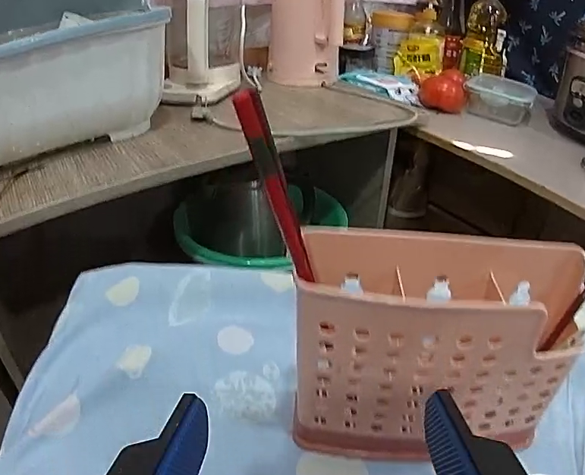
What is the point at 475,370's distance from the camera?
0.25 m

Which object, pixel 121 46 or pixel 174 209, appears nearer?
pixel 121 46

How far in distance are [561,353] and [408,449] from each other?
0.413 ft

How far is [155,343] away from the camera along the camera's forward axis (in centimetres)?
37.7

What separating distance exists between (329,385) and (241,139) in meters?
0.45

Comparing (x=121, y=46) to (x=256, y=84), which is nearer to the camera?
(x=121, y=46)

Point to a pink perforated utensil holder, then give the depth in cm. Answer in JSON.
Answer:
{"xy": [435, 362], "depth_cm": 24.9}

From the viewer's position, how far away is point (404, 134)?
0.99 metres

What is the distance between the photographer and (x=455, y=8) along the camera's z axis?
1.05 metres

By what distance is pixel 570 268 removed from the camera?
27.5 cm

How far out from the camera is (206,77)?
0.79 meters

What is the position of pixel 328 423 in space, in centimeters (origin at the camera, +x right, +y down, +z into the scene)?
(2.4, 12.4, 29.4)

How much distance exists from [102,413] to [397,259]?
246 mm

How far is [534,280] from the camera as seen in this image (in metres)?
0.29

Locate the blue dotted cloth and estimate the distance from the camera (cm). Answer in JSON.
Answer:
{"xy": [177, 362], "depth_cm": 36.4}

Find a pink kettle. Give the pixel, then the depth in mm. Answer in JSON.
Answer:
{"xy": [306, 28], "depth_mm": 852}

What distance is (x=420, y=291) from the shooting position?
0.978 ft

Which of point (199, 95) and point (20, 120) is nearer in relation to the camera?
point (20, 120)

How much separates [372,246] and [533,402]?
0.16 metres

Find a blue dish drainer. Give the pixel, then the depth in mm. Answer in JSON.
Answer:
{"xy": [25, 89], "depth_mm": 500}

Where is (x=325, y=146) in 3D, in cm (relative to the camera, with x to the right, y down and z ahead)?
(6.9, -19.4, 97.8)
